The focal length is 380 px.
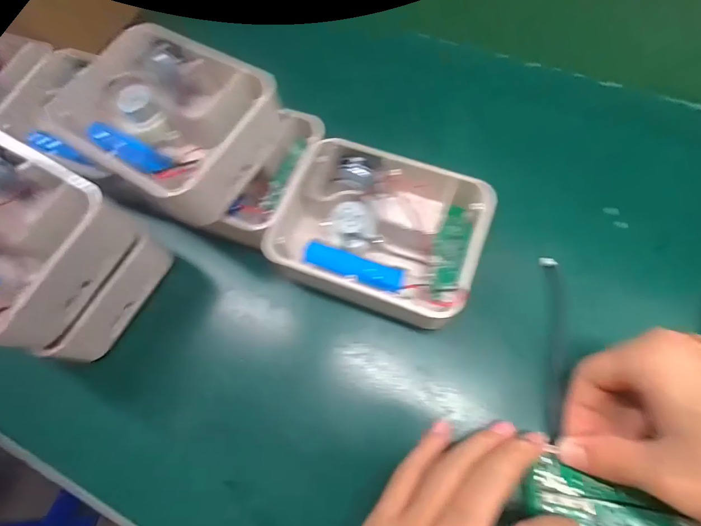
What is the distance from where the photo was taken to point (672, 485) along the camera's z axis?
0.536 ft

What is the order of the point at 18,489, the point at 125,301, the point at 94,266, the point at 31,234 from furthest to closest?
the point at 18,489 → the point at 125,301 → the point at 94,266 → the point at 31,234

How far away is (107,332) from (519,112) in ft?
1.166

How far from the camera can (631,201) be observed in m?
0.280

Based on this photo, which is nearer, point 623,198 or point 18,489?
point 623,198

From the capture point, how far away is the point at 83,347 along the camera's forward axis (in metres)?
0.246

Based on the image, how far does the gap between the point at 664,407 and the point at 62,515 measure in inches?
42.32

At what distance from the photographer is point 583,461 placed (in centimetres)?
20.7

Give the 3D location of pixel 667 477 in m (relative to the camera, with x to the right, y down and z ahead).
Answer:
(0.138, 0.093, 0.166)

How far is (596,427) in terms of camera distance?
214 mm

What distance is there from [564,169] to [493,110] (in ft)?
0.251

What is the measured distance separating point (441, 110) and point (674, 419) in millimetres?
267

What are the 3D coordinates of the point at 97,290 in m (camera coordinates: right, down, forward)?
(-0.159, 0.017, 0.239)

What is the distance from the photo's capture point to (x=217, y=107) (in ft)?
0.806

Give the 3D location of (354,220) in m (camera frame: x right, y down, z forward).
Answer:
(0.003, -0.028, 0.253)

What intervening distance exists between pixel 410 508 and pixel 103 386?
9.07 inches

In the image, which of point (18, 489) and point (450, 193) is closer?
point (450, 193)

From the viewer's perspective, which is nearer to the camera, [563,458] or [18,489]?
[563,458]

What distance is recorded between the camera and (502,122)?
1.053ft

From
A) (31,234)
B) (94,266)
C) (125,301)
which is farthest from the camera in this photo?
(125,301)

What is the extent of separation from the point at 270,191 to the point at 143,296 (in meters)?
0.117

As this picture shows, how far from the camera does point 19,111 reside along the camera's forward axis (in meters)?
0.277

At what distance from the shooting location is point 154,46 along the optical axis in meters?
0.259
